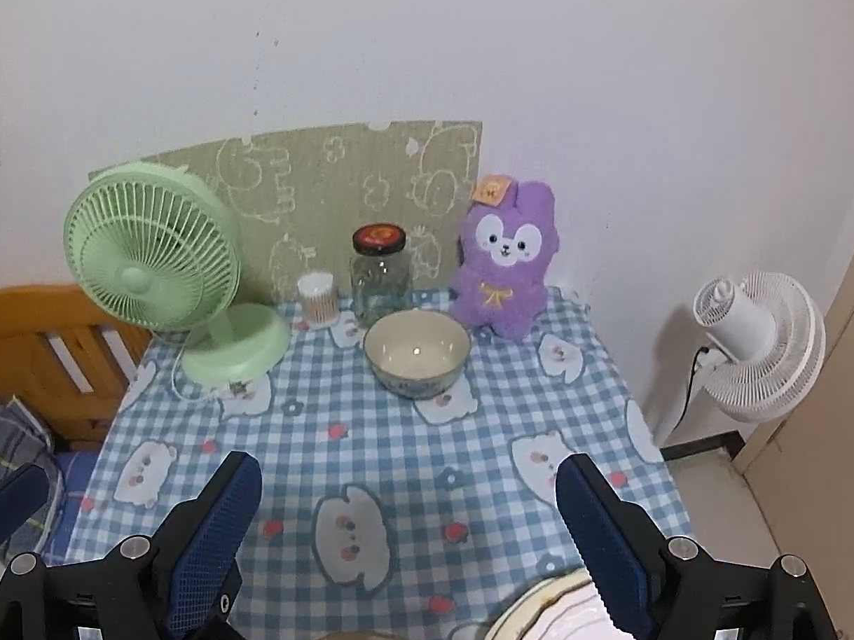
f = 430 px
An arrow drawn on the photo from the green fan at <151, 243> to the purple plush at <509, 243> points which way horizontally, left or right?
right
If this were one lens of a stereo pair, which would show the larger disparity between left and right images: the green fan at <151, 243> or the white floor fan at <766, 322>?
the green fan
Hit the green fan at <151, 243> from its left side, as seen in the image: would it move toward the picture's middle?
yes
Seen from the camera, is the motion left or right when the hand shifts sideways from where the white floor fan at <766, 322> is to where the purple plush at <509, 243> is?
left
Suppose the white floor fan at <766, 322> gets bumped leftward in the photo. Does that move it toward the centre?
yes
